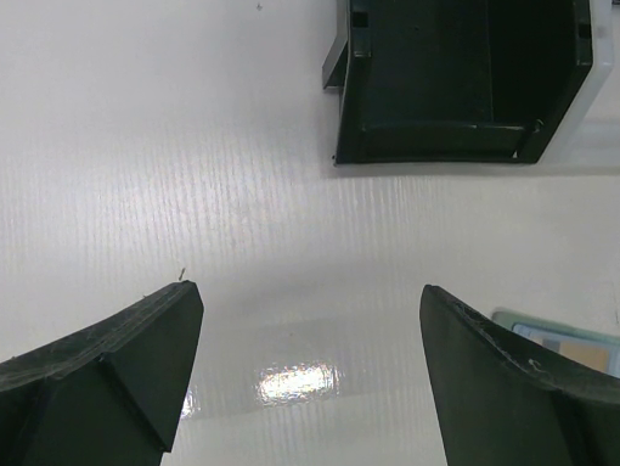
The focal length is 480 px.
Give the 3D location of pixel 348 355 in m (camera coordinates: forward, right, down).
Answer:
(0.281, 0.023, 0.073)

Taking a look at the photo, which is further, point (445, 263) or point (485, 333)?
point (445, 263)

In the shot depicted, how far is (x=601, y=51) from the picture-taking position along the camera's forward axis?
0.224m

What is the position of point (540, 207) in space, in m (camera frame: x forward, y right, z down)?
(0.300, 0.148, -0.016)

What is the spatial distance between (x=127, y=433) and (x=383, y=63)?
0.252 metres

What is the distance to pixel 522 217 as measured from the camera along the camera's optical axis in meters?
0.298

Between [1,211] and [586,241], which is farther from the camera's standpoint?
[586,241]

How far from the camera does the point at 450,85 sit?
0.292 m

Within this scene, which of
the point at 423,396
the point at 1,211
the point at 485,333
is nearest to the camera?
the point at 485,333

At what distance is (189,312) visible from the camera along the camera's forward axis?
0.452ft

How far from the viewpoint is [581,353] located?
0.953ft

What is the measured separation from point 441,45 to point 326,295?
169 millimetres

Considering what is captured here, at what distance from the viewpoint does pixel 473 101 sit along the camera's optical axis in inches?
11.55

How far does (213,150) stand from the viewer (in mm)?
275

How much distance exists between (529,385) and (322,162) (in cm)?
22.4

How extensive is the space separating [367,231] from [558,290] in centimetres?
13.2

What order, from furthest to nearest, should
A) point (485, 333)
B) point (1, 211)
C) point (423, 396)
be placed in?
point (423, 396), point (1, 211), point (485, 333)

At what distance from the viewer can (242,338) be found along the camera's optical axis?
273 mm

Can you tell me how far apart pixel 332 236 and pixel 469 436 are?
7.60 inches

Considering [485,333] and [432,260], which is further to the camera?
[432,260]

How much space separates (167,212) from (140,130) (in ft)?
0.159

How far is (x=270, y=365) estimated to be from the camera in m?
0.275

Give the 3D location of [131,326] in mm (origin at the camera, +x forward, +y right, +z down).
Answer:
(103, -38, 20)
